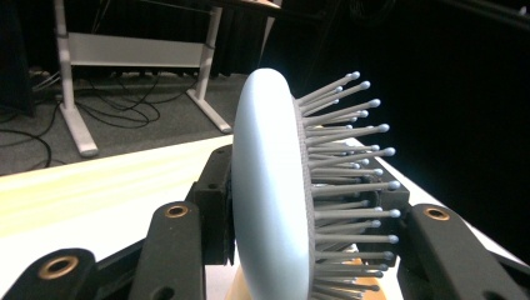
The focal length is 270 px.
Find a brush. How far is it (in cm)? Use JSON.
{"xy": [304, 176], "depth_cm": 7.1}
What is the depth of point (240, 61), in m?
2.166
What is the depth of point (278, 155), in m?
0.069
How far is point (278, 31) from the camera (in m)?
1.511
